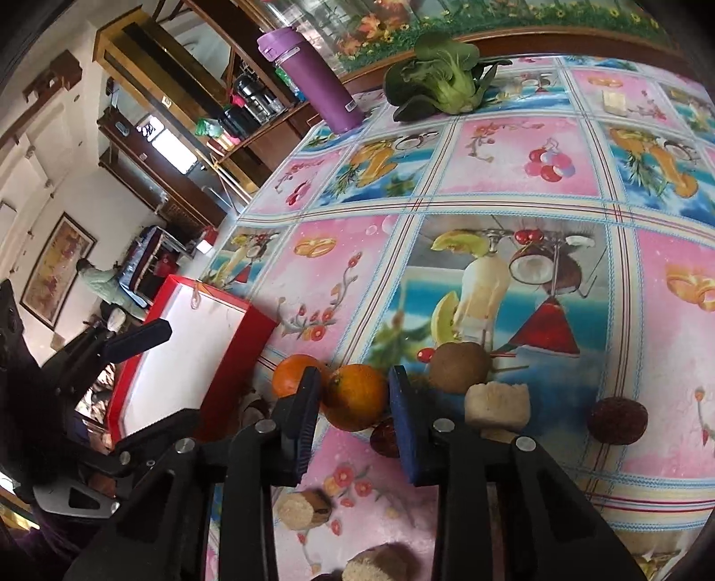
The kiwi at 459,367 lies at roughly 10.2 centimeters from the camera.
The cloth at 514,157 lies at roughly 16.6 centimeters from the camera.
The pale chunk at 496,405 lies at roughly 8.4 centimeters from the camera.
